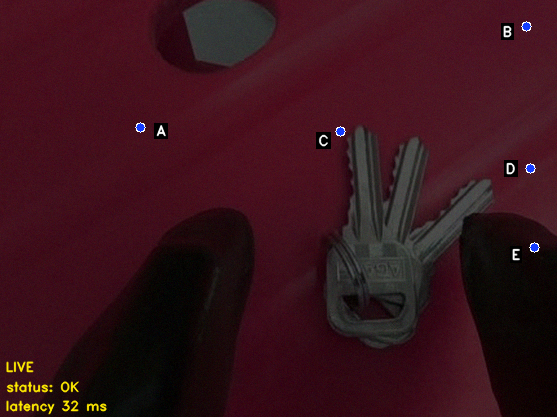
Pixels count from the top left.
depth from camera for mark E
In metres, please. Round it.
0.07 meters.

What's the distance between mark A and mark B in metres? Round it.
0.10 meters.

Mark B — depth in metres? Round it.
0.12 meters.

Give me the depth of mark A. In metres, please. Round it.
0.12 meters.

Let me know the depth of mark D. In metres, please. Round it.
0.12 meters.

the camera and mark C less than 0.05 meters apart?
Nope.

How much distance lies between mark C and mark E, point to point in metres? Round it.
0.06 meters.

